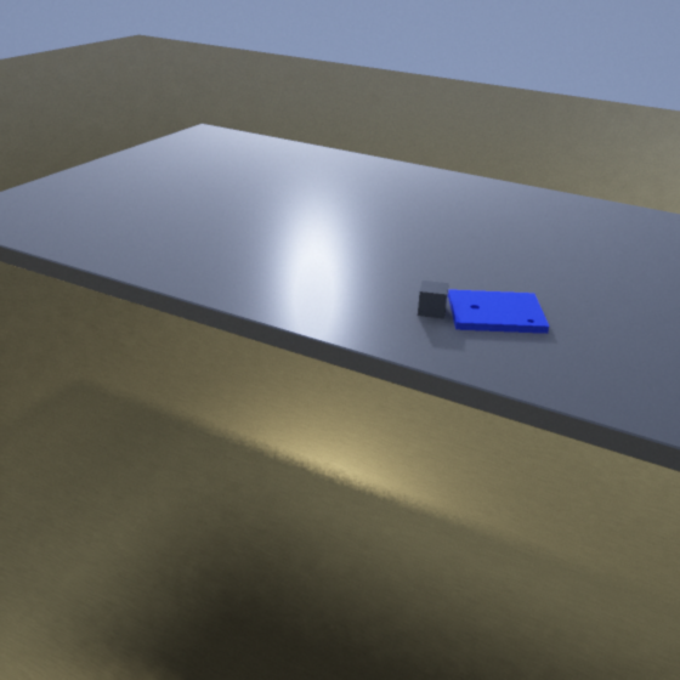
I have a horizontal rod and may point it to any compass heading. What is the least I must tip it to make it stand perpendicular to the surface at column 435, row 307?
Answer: 0°
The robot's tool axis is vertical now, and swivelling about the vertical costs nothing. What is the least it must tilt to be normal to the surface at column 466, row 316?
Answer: 1°
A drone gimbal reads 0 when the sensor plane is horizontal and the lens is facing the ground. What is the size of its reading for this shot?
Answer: 61°
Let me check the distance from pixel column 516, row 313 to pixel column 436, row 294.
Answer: 4 inches
